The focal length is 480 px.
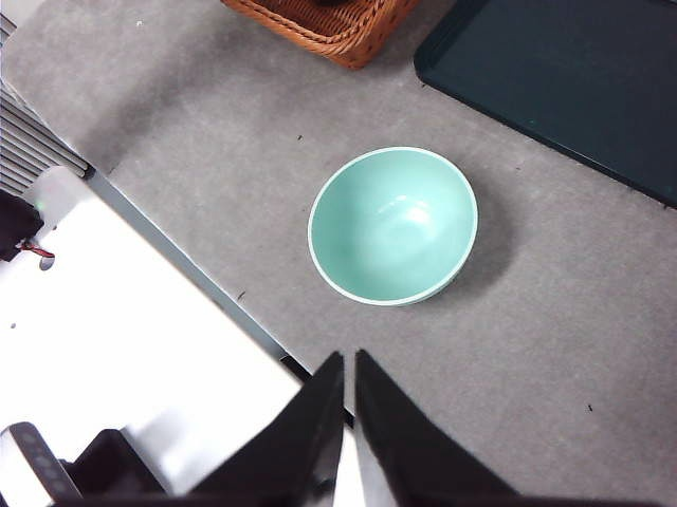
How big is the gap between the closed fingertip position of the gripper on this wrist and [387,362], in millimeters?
237

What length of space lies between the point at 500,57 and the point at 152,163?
349mm

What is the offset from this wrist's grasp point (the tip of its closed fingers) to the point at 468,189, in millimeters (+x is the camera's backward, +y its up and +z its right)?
(-195, 71, 80)

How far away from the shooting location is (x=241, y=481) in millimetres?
69

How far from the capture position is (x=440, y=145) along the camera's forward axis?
40.3 cm

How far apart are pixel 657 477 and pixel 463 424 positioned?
4.50 inches

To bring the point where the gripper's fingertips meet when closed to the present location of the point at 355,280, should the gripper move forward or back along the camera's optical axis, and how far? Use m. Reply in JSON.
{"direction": "forward", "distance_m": 0.231}

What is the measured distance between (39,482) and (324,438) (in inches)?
11.04

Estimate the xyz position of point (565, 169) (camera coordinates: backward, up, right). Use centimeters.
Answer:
(-36.3, 6.3, 16.6)

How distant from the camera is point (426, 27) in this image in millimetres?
450

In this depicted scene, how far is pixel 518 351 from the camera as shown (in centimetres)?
32.9

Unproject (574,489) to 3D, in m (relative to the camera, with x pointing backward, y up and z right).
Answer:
(-0.292, -0.145, 0.139)

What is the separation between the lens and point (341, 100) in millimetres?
449

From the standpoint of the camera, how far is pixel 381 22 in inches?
15.85

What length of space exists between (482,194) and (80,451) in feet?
1.278

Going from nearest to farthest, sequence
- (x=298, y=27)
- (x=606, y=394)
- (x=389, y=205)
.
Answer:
1. (x=606, y=394)
2. (x=389, y=205)
3. (x=298, y=27)

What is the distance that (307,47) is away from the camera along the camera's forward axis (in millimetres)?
406

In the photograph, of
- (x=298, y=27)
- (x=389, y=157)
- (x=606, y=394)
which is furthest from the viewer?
(x=298, y=27)

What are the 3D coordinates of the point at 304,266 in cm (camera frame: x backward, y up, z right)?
(-40.1, -1.2, -3.6)

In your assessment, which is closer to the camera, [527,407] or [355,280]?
[527,407]

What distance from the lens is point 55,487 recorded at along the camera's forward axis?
28.5cm

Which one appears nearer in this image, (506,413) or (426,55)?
(506,413)

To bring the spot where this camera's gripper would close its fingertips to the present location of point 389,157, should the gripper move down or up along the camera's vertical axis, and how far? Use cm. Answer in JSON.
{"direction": "up", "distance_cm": 10.0}

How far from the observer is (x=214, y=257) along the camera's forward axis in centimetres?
42.9

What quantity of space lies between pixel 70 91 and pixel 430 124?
1.439ft

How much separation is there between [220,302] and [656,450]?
333 millimetres

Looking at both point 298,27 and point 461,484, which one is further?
point 298,27
